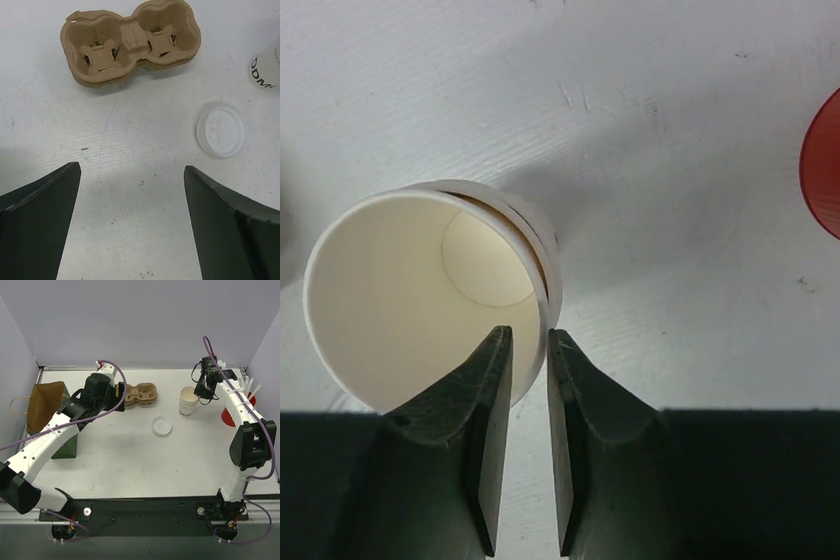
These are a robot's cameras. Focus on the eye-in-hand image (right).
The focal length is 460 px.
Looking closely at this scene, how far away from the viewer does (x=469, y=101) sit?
275 millimetres

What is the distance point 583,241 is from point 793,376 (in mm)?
161

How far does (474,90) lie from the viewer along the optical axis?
273mm

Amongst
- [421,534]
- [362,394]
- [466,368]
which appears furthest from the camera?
[362,394]

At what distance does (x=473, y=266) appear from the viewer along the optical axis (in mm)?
238

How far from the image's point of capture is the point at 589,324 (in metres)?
0.304

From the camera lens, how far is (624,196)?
281 mm

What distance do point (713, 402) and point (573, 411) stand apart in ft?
0.843

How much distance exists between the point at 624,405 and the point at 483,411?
25 mm

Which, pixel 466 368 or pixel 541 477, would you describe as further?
pixel 541 477

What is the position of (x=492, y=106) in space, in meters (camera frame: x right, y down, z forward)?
(-0.041, -0.105, 0.275)

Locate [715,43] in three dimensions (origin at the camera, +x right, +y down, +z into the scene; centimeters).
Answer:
(8.6, -13.1, 25.6)

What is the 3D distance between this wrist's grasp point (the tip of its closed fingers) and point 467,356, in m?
0.063

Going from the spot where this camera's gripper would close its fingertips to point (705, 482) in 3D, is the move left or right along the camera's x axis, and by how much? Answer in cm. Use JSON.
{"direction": "right", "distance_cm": 2.0}

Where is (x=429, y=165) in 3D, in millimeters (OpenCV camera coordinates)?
(-83, -72, 287)

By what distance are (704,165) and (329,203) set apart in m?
0.241

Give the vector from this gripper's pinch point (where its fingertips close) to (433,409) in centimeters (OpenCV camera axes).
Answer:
(-1.1, 0.4, -7.0)

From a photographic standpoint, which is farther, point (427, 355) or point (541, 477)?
point (541, 477)

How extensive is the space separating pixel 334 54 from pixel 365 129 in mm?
47

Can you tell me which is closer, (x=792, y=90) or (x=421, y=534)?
(x=421, y=534)

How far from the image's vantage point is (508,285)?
0.818 feet

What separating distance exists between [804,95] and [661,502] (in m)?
0.284

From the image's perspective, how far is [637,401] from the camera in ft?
0.285

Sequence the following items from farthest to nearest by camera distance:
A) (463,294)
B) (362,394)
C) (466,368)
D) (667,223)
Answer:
(667,223) → (463,294) → (362,394) → (466,368)

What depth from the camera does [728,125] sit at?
0.266m

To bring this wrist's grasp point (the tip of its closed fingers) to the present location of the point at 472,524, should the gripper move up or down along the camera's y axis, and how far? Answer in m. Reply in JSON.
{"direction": "down", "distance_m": 0.018}

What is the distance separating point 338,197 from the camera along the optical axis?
29.8cm
